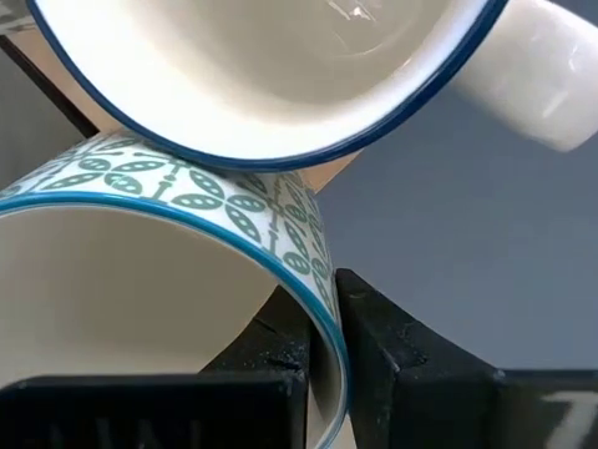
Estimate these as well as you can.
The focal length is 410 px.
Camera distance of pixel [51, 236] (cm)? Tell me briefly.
The depth of pixel [51, 236] is 10.3 cm.
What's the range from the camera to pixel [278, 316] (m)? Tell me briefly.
Pixel [278, 316] has a depth from the camera of 0.077 m.
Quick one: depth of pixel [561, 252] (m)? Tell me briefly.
The camera sees pixel [561, 252] at a depth of 0.206 m.
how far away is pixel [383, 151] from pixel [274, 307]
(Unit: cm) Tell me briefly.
As the crow flies, pixel [274, 307] to pixel [383, 151] is 15.1 cm.
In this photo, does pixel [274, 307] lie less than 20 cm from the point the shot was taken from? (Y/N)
Y.
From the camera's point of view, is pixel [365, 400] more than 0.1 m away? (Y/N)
N.
